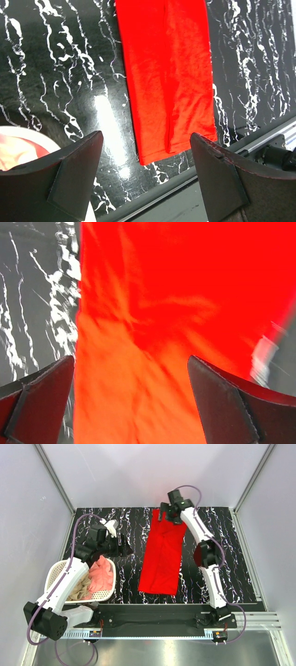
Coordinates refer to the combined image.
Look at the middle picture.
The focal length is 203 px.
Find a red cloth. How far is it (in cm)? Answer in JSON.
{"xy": [172, 310], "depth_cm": 23.8}
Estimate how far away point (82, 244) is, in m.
0.24
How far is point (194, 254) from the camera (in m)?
0.21
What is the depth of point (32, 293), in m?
0.28
